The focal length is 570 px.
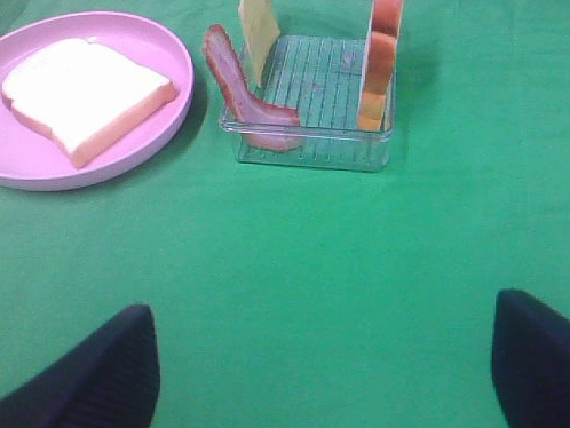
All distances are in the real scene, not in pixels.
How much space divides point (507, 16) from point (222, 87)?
0.313 metres

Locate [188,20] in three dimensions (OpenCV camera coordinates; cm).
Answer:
(-9.7, -19.6, 57.8)

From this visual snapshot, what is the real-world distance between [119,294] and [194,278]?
0.164ft

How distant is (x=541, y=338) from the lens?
9.6 centimetres

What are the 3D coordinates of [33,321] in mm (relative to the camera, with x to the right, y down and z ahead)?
(-164, 70, 391)

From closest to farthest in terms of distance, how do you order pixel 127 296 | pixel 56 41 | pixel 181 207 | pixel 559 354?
pixel 559 354 → pixel 127 296 → pixel 181 207 → pixel 56 41

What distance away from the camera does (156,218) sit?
0.434 meters

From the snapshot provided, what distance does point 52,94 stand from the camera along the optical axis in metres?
0.474

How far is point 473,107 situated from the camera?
19.11 inches

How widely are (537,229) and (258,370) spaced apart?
8.72 inches

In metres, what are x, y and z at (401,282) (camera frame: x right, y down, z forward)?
(0.079, 0.046, 0.390)

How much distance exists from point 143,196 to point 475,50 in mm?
331

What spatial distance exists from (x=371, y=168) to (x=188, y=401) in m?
0.216

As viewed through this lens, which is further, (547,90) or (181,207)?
(547,90)

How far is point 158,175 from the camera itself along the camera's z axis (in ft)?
1.506

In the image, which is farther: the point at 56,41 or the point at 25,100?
the point at 56,41

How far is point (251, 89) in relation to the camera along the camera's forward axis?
50.8 cm

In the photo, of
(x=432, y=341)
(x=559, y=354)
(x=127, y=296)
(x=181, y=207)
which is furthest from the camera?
(x=181, y=207)

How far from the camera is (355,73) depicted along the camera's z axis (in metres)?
0.519

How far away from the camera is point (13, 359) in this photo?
0.376 meters

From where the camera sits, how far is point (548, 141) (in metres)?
0.457

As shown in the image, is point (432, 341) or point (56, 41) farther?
point (56, 41)

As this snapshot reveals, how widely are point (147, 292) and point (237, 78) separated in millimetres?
176
